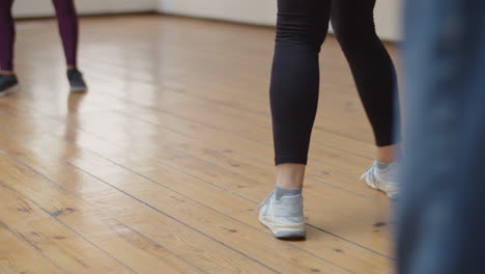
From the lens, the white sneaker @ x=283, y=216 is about 95 inches away.
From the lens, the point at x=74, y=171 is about 118 inches away.
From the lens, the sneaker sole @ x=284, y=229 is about 95 inches away.
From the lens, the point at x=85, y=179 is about 115 inches away.
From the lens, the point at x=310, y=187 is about 112 inches away.
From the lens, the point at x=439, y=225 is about 44 inches away.
